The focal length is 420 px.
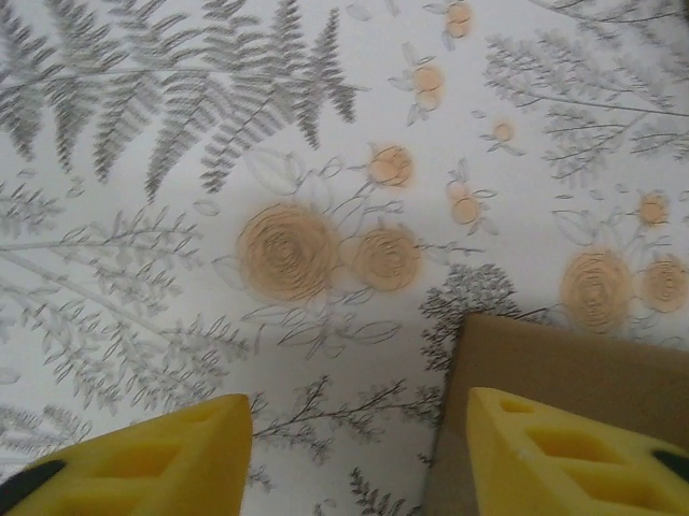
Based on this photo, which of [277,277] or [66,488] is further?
[277,277]

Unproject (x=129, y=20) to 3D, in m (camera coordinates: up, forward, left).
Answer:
(0.092, 0.160, 0.084)

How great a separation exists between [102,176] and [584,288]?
0.213 metres

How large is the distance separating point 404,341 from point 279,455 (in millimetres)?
67

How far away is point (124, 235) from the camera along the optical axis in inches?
6.13

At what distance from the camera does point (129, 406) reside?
15.3cm

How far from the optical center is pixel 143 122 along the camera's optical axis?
159 mm

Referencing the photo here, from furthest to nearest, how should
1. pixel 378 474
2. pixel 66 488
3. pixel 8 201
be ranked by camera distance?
pixel 378 474 > pixel 8 201 > pixel 66 488

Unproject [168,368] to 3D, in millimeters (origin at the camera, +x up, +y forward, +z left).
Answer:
(-41, 157, 67)

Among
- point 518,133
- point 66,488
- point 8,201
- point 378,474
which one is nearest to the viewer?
point 66,488

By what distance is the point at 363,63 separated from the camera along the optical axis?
0.181 m

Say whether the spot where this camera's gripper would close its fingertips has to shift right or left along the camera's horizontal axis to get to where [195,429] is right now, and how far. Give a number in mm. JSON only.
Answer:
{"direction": "left", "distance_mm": 29}

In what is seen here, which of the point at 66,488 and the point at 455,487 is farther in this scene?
the point at 455,487

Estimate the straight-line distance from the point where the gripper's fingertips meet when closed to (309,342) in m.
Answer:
0.077

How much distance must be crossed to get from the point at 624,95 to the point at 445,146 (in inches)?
4.15

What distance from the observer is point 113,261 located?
0.154m

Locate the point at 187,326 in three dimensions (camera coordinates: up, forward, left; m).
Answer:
(-0.026, 0.159, 0.061)

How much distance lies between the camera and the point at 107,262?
0.505 ft

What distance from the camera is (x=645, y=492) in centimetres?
5.8

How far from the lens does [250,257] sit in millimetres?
165

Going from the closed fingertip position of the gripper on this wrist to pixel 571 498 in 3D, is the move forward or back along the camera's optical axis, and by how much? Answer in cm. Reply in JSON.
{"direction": "back", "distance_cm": 4.1}

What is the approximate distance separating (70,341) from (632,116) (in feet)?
0.893

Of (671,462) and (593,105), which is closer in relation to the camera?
(671,462)

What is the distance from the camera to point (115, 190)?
0.511ft

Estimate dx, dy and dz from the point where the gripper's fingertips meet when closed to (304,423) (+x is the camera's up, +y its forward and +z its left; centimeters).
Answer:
(-3.1, 7.3, 1.9)

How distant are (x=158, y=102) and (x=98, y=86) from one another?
0.072 ft

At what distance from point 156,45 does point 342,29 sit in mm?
76
